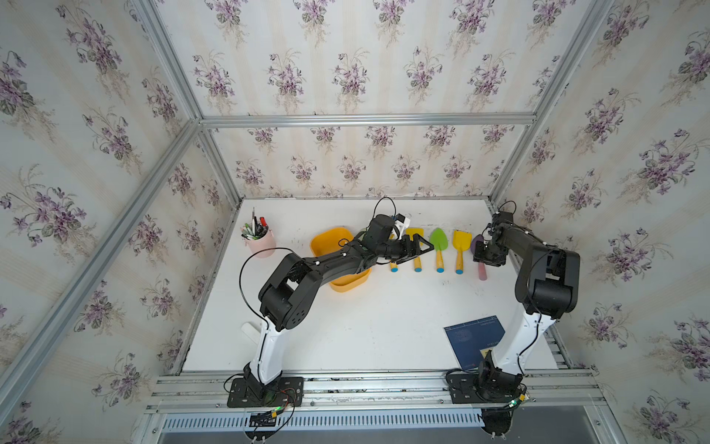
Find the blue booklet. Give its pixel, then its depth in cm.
(466, 340), 83.5 cm
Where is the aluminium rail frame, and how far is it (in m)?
(381, 403), 0.739 m
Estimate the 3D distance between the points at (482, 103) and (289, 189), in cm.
84.2
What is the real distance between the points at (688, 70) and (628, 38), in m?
0.18
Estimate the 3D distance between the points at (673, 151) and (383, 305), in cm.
82.3
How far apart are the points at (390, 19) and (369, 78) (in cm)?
17.0
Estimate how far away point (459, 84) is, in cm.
90.7
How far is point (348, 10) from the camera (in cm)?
75.6
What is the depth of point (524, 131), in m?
1.01
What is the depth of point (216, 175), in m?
1.11
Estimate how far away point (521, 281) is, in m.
0.57
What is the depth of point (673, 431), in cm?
59.7
